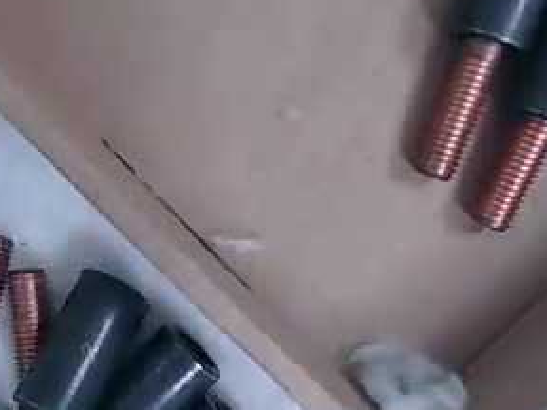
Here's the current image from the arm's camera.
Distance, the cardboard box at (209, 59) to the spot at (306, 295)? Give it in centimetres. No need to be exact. ~6 cm.
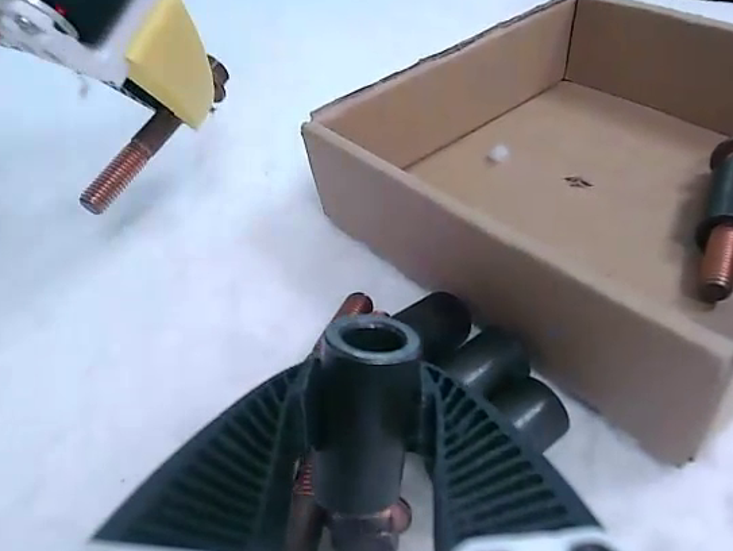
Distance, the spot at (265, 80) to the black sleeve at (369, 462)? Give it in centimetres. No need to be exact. ~27 cm.
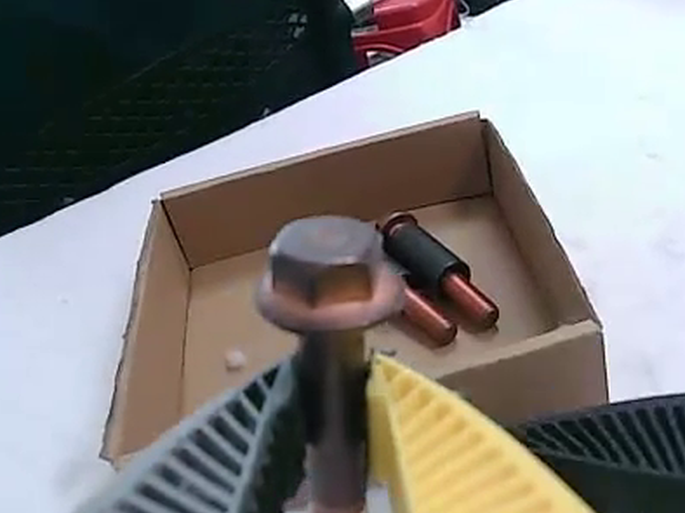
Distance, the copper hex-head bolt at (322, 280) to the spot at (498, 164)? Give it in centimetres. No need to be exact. ~33 cm.
